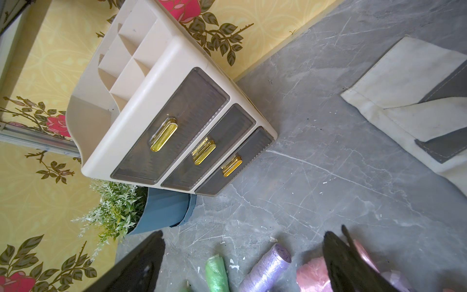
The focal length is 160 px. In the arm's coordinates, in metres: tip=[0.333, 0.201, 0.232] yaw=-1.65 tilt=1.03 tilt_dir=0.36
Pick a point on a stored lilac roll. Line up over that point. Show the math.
Stored lilac roll: pixel (274, 262)
Where the gripper would land: (320, 232)
Error right in the picture: about -0.067 m
Error up in the picture: about -0.039 m
Picture right, in the arm's axes = (cos(yaw), sin(yaw)) = (cos(-1.65), sin(-1.65)) = (-0.079, -0.997)
Picture up, in the arm's axes = (-sin(yaw), cos(yaw)) = (0.997, -0.079)
Move = error right * picture right + error up * picture up = -0.067 * (-0.079, -0.997) + (-0.039) * (0.997, -0.079) = (-0.034, 0.070) m
New position = tip + move = (0.333, 0.201) + (-0.034, 0.070) = (0.299, 0.271) m
Length of the move = sqrt((-0.034)^2 + 0.070^2) = 0.078 m
Lined up before the move (within 0.02 m)? 0.078 >= 0.02, so no
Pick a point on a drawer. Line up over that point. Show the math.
Drawer: pixel (198, 98)
Where the gripper would land: (320, 232)
Error right in the picture: about -0.067 m
Error up in the picture: about 0.134 m
Picture right, in the arm's axes = (cos(yaw), sin(yaw)) = (cos(-1.65), sin(-1.65)) = (-0.079, -0.997)
Picture up, in the arm's axes = (-sin(yaw), cos(yaw)) = (0.997, -0.079)
Move = error right * picture right + error up * picture up = -0.067 * (-0.079, -0.997) + 0.134 * (0.997, -0.079) = (0.139, 0.056) m
New position = tip + move = (0.333, 0.201) + (0.139, 0.056) = (0.472, 0.257) m
Length of the move = sqrt(0.139^2 + 0.056^2) = 0.150 m
Lined up before the move (within 0.02 m)? 0.150 >= 0.02, so no
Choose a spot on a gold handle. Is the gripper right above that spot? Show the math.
Gold handle: pixel (169, 127)
Where the gripper would land: (320, 232)
Error right in the picture: about -0.110 m
Error up in the picture: about 0.111 m
Picture right, in the arm's axes = (cos(yaw), sin(yaw)) = (cos(-1.65), sin(-1.65)) = (-0.079, -0.997)
Picture up, in the arm's axes = (-sin(yaw), cos(yaw)) = (0.997, -0.079)
Move = error right * picture right + error up * picture up = -0.110 * (-0.079, -0.997) + 0.111 * (0.997, -0.079) = (0.119, 0.101) m
New position = tip + move = (0.333, 0.201) + (0.119, 0.101) = (0.452, 0.302) m
Length of the move = sqrt(0.119^2 + 0.101^2) = 0.156 m
Lined up (within 0.02 m)? 0.156 >= 0.02, so no
